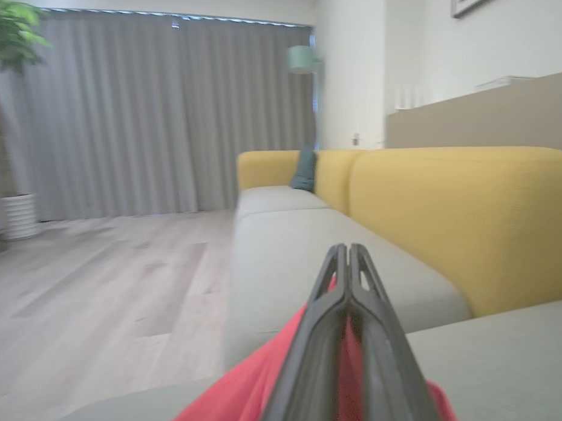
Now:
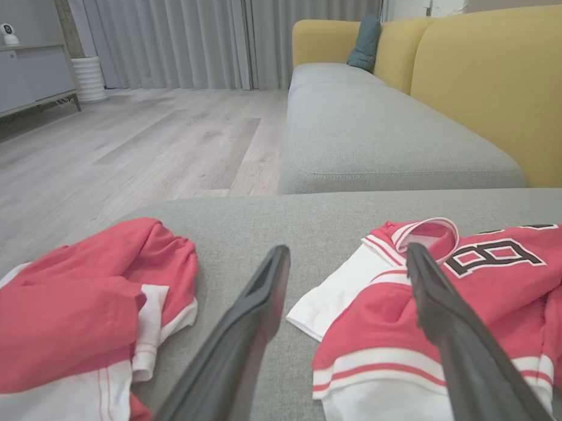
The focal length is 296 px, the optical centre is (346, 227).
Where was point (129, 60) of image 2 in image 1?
[68, 193]
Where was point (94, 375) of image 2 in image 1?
out of view
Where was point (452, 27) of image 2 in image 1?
[375, 162]
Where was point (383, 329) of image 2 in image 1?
out of view
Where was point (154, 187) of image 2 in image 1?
[83, 341]
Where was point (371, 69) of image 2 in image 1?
[313, 190]
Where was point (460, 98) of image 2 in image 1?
[393, 221]
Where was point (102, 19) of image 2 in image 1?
[43, 157]
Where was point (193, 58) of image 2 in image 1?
[138, 187]
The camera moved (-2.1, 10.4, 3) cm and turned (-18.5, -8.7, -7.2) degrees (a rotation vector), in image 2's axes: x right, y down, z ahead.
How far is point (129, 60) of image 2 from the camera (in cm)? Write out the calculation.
Match in image 1: (68, 193)
Lens distortion: too large to triangulate
Estimated depth ~ 307.7 cm
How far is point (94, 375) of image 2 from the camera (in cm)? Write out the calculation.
Match in image 1: out of view, so can't triangulate
Estimated depth ~ 17.2 cm
